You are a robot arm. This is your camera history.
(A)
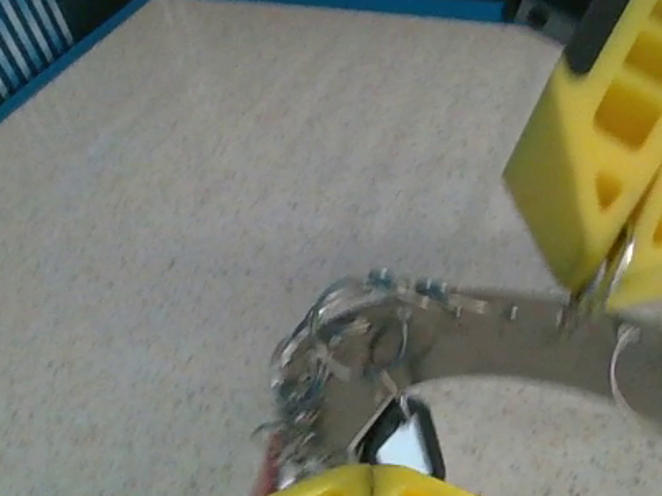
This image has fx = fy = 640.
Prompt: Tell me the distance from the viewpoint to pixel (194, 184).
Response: 54.4 centimeters

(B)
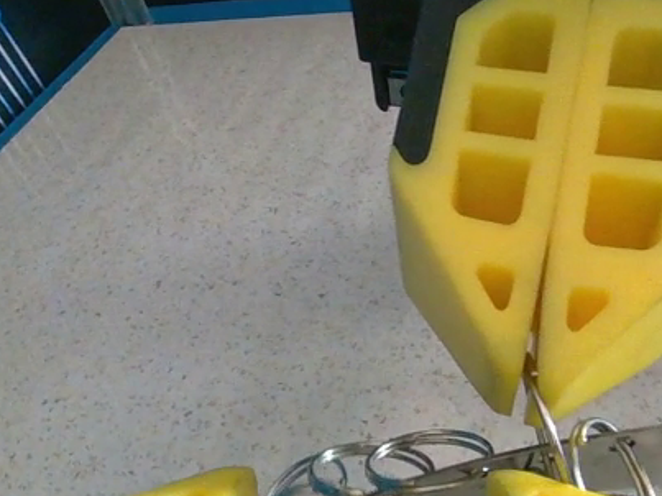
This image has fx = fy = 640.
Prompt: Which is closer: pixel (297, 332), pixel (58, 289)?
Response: pixel (297, 332)

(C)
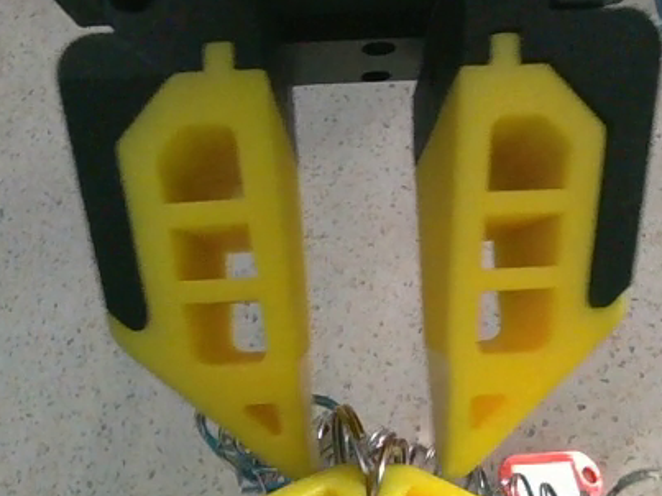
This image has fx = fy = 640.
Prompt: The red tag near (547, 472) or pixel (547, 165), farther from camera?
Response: the red tag near (547, 472)

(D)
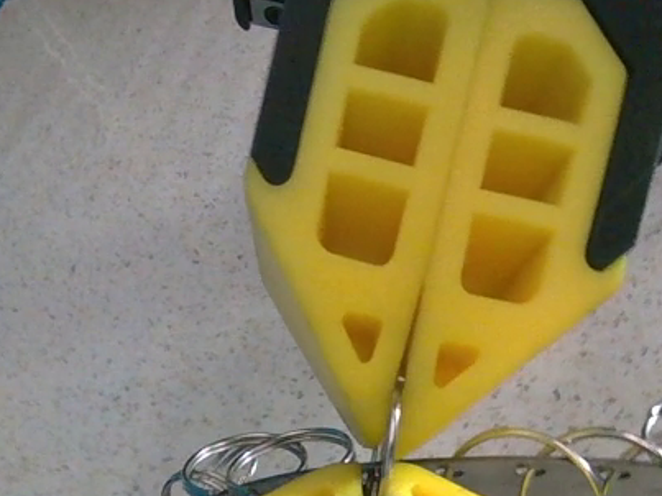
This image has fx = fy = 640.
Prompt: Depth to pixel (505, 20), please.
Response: 8.1 centimeters

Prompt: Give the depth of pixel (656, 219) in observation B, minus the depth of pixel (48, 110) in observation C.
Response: -37.7 centimeters

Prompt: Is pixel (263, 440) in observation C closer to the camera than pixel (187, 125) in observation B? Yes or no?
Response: yes

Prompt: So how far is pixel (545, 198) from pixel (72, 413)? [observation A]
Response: 36.2 centimeters

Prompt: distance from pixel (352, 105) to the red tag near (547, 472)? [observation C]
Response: 23.2 centimeters

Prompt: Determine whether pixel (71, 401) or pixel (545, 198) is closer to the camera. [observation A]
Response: pixel (545, 198)

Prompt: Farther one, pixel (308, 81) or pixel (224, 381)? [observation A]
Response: pixel (308, 81)

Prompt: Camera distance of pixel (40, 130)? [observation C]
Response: 45.9 centimeters

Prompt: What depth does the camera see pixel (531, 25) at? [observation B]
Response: 9.9 centimeters

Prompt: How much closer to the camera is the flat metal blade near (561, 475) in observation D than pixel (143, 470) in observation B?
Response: 19.1 centimeters

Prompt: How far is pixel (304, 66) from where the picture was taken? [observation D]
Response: 8.2 centimeters

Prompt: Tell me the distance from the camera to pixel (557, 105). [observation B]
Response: 9.2 centimeters

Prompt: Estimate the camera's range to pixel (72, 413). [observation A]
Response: 40.1 centimeters

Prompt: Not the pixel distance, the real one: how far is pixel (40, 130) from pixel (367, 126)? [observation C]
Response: 24.0 centimeters

